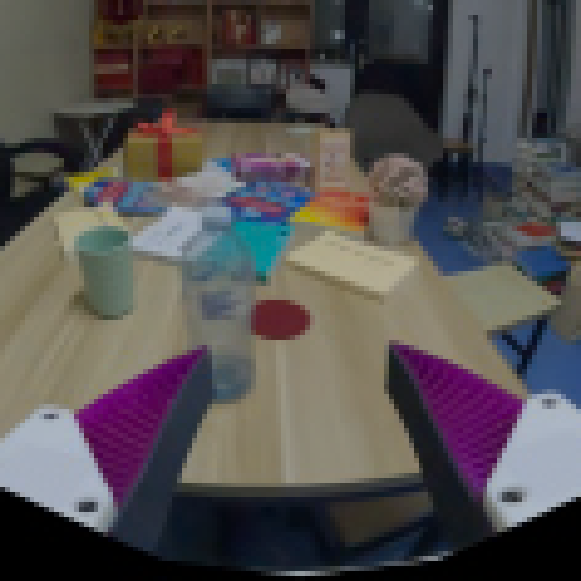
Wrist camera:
### How far from the camera would you say the pale green container near column 105, row 273 is?
The distance from the camera to the pale green container near column 105, row 273 comes out to 0.53 m.

### How far from the camera would you say the large oval wooden table near column 342, row 376 is?
The distance from the camera to the large oval wooden table near column 342, row 376 comes out to 0.51 m.

### How far from the camera would you say the point at column 327, row 81 is?
The distance from the camera to the point at column 327, row 81 comes out to 3.31 m.

### How far from the camera would you say the point at column 578, row 243 is?
The distance from the camera to the point at column 578, row 243 comes out to 1.88 m.

### How far from the camera would you say the point at column 27, row 475 is?
The distance from the camera to the point at column 27, row 475 comes out to 0.08 m.

